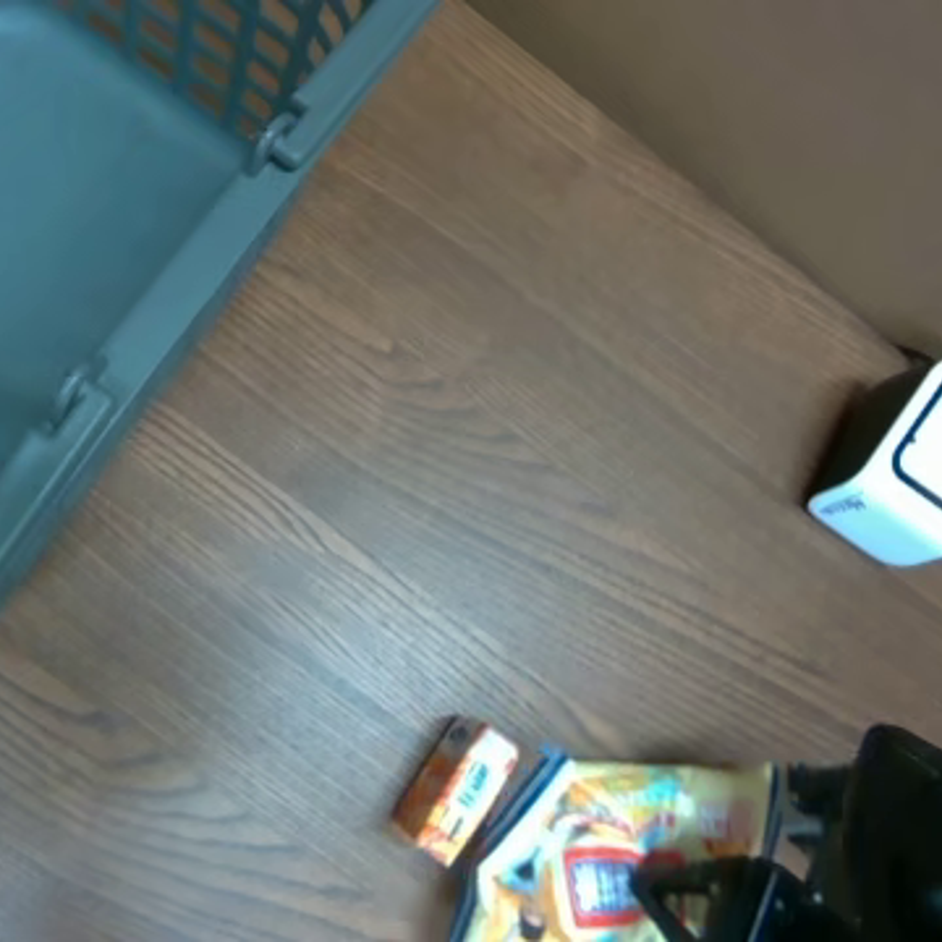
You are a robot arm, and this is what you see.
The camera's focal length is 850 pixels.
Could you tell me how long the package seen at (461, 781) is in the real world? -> I'd say 75 millimeters.
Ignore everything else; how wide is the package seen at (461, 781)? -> roughly 43 millimeters
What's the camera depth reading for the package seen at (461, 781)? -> Looks like 477 millimeters.
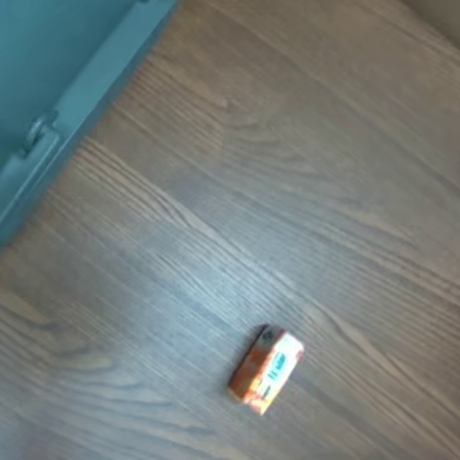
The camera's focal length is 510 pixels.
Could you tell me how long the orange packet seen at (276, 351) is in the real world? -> I'd say 74 millimeters.
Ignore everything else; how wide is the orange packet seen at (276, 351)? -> roughly 45 millimeters
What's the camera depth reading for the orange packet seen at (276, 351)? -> Looks like 471 millimeters.
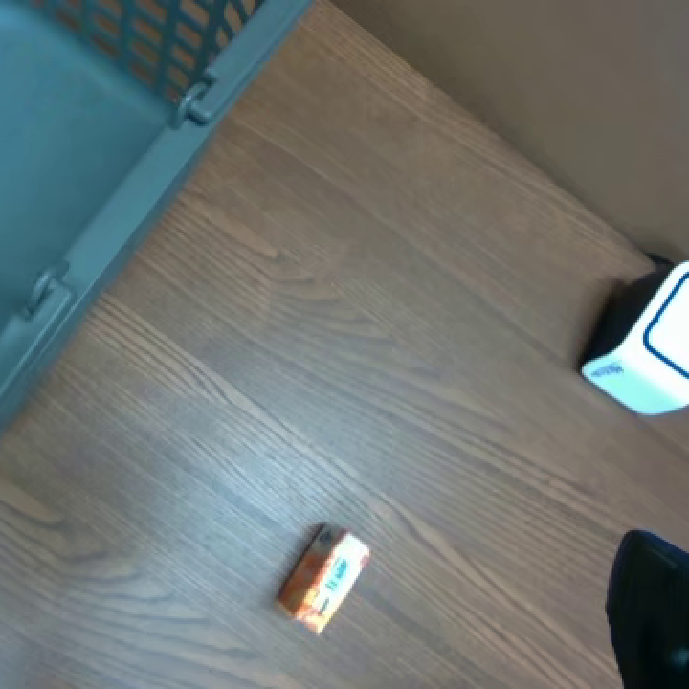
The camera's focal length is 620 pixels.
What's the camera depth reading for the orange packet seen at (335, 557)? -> Looks like 470 millimeters.
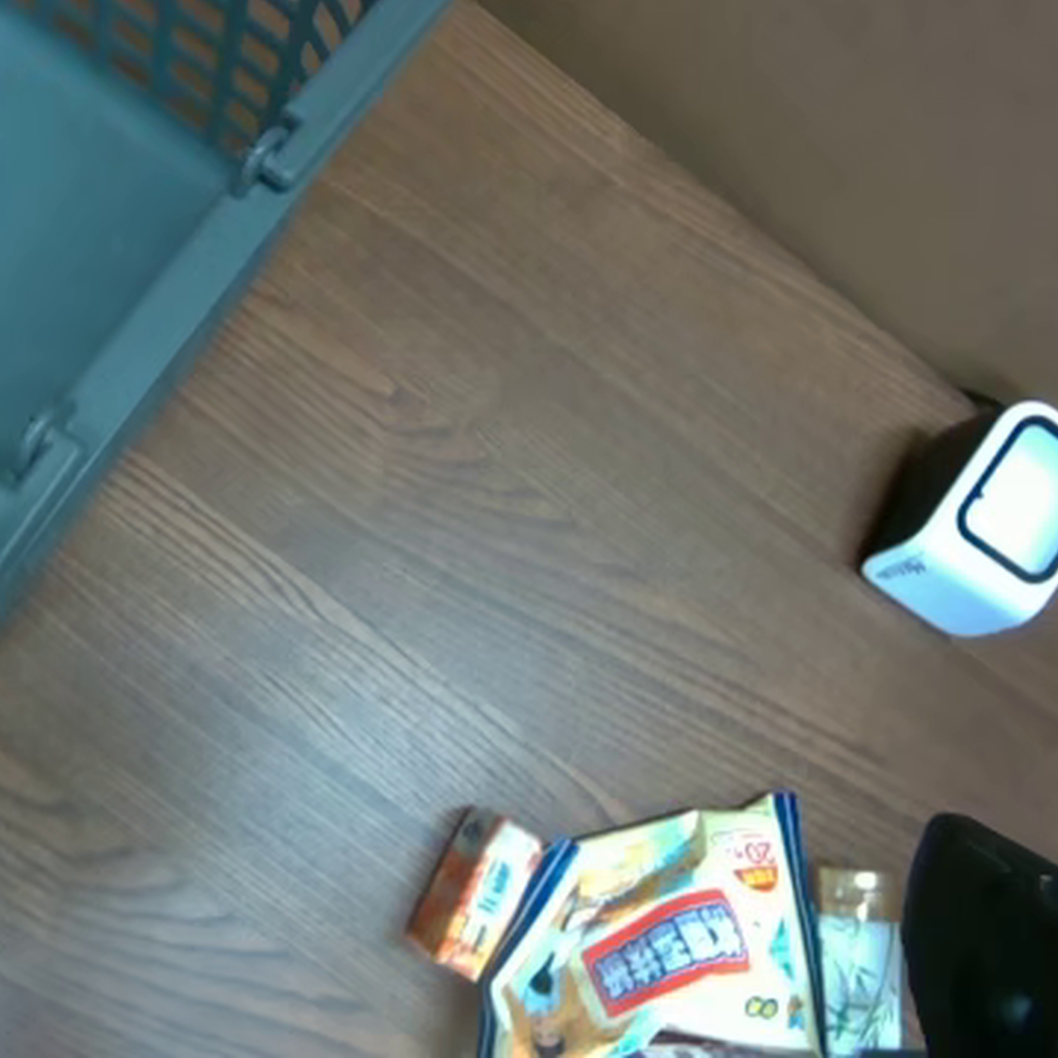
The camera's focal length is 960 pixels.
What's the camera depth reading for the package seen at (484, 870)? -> Looks like 479 millimeters.
